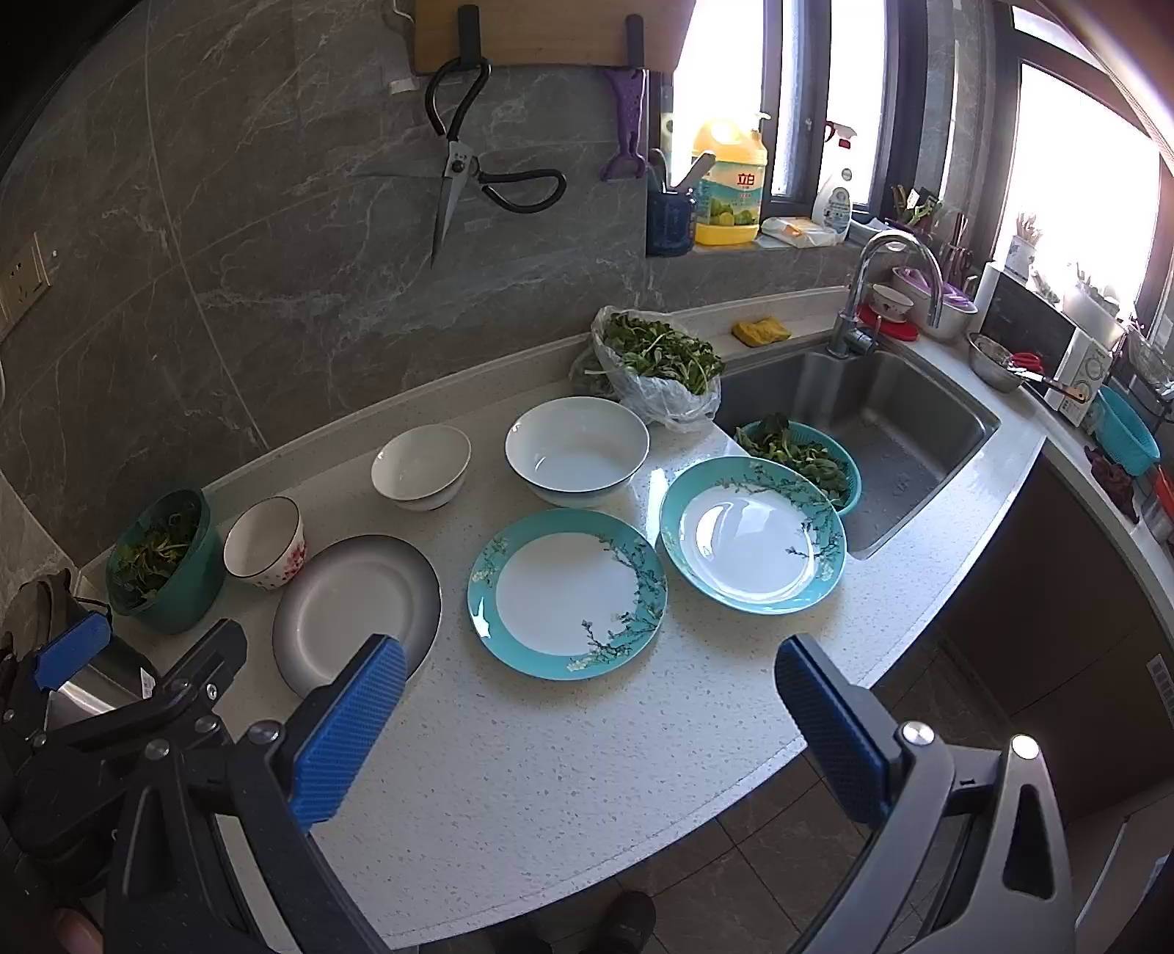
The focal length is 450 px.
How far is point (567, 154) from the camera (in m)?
0.44
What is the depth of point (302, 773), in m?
0.06
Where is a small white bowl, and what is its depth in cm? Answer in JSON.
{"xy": [422, 465], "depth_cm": 55.3}
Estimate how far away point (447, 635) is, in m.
0.41
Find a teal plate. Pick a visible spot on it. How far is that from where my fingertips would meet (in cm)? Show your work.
Where the fingertips would meet: at (592, 631), depth ≈ 12.9 cm
Teal plate: at (569, 591), depth ≈ 43.8 cm
Forward = object depth - fingertip depth = 43.8 - 12.9 = 30.9 cm
Right of the fingertips ≈ -2.0 cm
Down from the fingertips ≈ 4.6 cm
Total distance = √(forward² + right² + down²) = √(30.9² + (-2.0)² + 4.6²) = 31.3 cm
